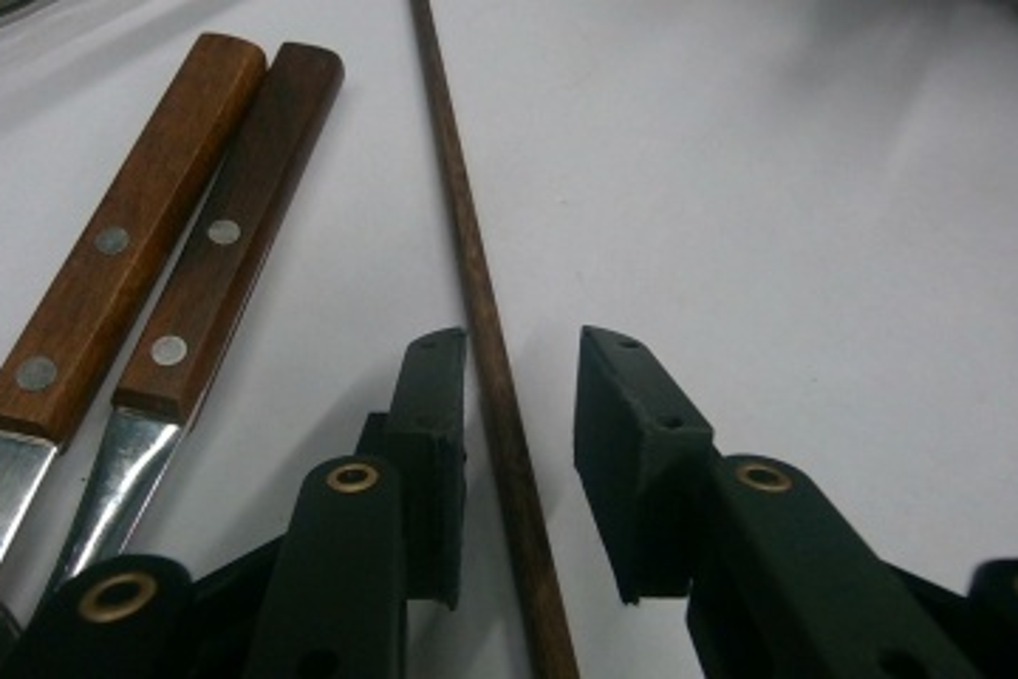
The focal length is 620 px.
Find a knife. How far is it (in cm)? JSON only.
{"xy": [43, 389], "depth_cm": 9.8}
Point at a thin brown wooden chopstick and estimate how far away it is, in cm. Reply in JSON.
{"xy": [552, 652], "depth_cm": 10.0}
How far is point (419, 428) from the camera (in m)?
0.074
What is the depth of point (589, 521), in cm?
11.4
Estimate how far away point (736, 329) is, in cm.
14.3
